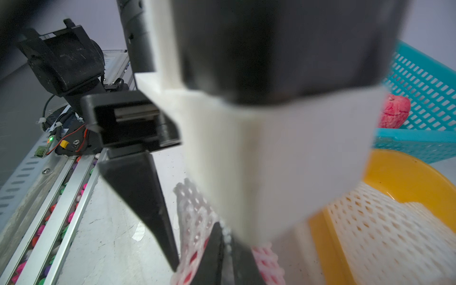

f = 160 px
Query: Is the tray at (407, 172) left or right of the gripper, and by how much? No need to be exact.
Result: 24 cm right
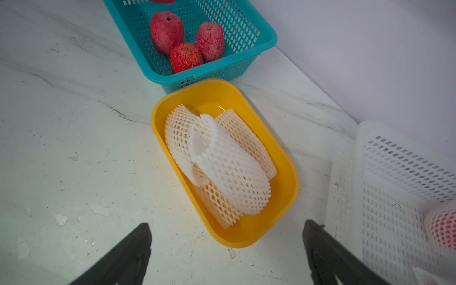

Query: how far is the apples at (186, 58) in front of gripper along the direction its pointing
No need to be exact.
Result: 27 cm
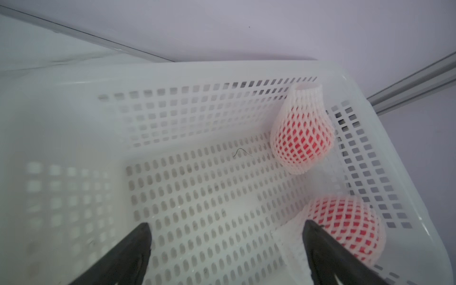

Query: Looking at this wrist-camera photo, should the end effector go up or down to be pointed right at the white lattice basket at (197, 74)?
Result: up
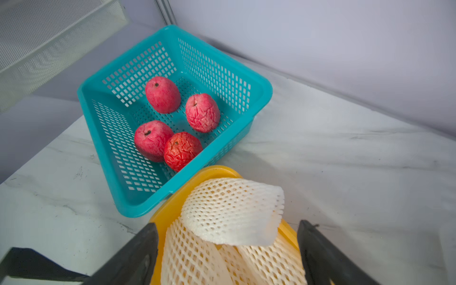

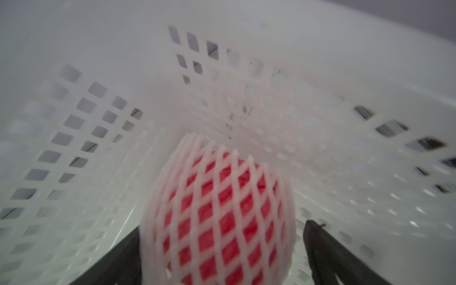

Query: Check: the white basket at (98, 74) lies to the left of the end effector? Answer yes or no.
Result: yes
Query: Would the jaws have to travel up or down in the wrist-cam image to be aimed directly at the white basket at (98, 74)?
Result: up
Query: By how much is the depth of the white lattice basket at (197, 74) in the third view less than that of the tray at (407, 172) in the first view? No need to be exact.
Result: 6 cm
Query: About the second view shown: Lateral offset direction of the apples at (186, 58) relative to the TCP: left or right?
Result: left
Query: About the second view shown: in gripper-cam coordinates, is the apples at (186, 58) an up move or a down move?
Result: up
